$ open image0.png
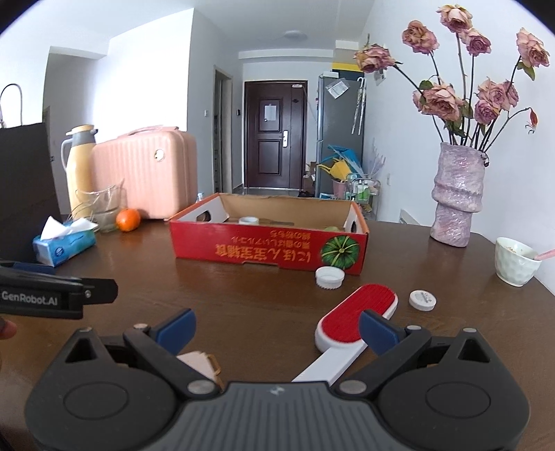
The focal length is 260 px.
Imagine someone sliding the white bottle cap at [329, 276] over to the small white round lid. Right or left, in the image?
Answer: right
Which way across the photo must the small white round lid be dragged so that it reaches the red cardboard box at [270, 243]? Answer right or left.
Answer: left
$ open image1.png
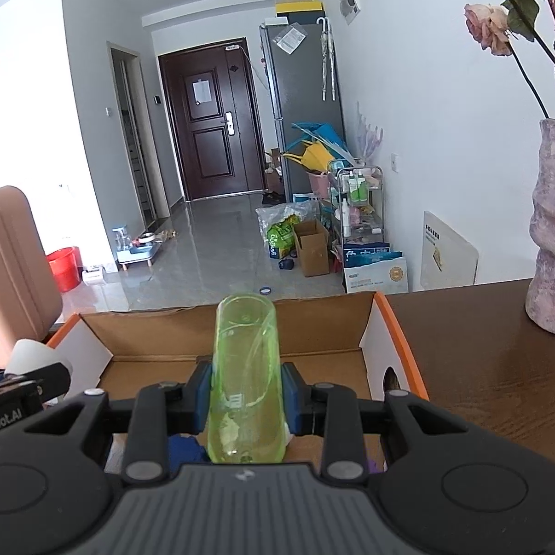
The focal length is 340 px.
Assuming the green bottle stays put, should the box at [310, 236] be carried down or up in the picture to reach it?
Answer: down
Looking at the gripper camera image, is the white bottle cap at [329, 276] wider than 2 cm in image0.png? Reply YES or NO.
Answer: YES
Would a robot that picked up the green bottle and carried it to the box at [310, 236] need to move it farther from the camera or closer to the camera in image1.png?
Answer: farther
